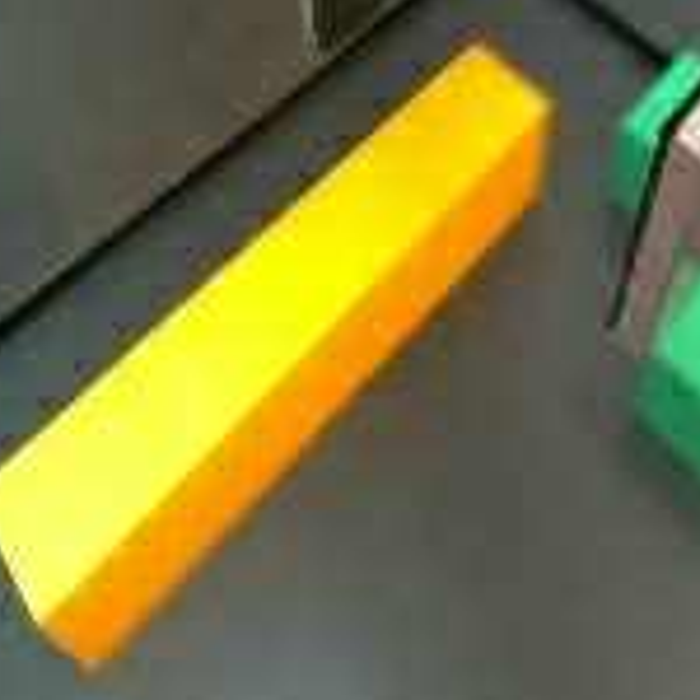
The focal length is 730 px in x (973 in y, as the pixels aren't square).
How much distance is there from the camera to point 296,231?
24.1 centimetres

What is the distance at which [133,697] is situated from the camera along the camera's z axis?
22.1cm

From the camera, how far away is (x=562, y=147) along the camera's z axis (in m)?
0.296

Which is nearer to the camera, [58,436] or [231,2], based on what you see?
[58,436]

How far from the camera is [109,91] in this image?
0.922 feet

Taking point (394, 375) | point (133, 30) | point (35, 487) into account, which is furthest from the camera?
point (133, 30)

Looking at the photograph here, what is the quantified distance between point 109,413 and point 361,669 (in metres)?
0.091

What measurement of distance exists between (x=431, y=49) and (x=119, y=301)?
15.8 cm

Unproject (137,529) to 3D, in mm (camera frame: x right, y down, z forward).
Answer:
(-56, 36, 205)

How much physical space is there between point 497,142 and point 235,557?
135mm

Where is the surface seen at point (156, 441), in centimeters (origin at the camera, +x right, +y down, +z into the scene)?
(-5.3, 1.9, 21.3)

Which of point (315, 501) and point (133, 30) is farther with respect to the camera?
point (133, 30)

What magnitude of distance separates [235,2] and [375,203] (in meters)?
0.105

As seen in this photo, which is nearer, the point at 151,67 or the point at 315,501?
the point at 315,501

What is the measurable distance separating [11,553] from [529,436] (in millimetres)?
154

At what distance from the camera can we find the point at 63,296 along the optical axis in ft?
0.935

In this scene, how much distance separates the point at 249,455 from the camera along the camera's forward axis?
0.228 meters

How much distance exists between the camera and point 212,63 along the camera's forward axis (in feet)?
0.972

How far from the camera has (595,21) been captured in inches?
12.92

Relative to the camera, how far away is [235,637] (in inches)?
8.85

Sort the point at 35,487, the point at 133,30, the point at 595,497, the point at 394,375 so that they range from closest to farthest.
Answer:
the point at 35,487 < the point at 595,497 < the point at 394,375 < the point at 133,30

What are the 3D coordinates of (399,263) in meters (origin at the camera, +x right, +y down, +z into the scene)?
(0.016, -0.021, 0.236)

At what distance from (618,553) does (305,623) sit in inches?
3.82
